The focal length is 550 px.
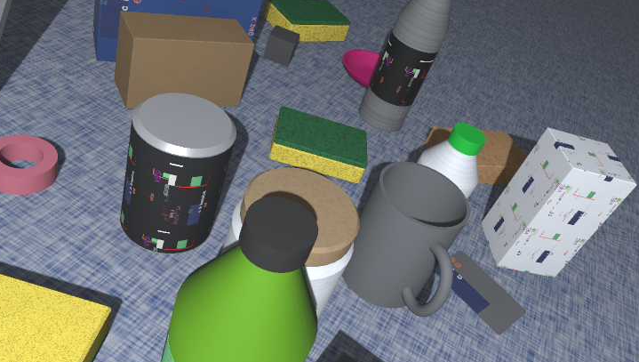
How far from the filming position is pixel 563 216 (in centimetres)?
51.5

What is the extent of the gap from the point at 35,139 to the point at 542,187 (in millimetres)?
452

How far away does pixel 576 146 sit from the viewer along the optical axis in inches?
20.11

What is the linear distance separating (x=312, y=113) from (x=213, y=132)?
0.283m

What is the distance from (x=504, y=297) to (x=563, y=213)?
3.88 inches

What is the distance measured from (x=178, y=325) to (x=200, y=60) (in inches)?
14.91

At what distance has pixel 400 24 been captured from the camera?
619mm

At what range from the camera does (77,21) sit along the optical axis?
659 millimetres

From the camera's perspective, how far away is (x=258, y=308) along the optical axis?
8.85 inches

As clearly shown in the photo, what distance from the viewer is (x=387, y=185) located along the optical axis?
1.558 ft

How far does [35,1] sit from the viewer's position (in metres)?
0.665

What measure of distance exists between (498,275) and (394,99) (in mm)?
241

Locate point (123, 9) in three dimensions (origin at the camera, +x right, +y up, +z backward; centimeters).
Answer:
(-20.5, 18.0, -58.3)

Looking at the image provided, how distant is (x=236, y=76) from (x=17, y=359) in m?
0.364

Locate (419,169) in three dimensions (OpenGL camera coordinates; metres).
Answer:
(0.086, 0.010, -0.471)

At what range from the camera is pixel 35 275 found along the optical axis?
0.394 meters

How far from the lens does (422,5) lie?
59.9 cm

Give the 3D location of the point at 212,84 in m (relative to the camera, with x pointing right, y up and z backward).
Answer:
(-0.114, 0.104, -0.592)
